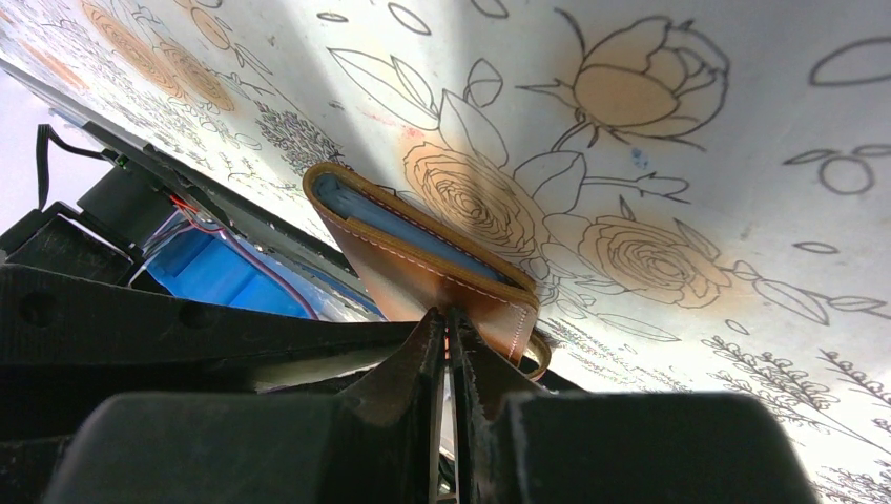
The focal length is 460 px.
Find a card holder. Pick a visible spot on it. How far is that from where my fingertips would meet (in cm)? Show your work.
Where the fingertips would meet: pixel (447, 313), depth ≈ 14.9 cm
Card holder: pixel (421, 267), depth ≈ 12.8 cm
Forward = object depth - fingertip depth = 12.8 - 14.9 = -2.1 cm
Right of the fingertips ≈ -0.7 cm
Down from the fingertips ≈ -1.5 cm
Distance = sqrt(forward^2 + right^2 + down^2) = sqrt((-2.1)^2 + (-0.7)^2 + (-1.5)^2) = 2.7 cm
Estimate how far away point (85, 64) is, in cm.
23.3
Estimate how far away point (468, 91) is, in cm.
7.4
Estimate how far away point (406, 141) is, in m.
0.100
